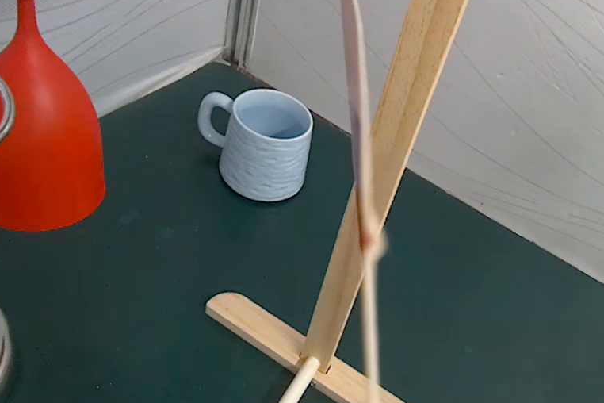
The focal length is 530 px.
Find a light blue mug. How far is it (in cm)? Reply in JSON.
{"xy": [264, 161], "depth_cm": 59.0}
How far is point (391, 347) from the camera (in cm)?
53.0
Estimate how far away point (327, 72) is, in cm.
81.4
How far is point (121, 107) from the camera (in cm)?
67.3
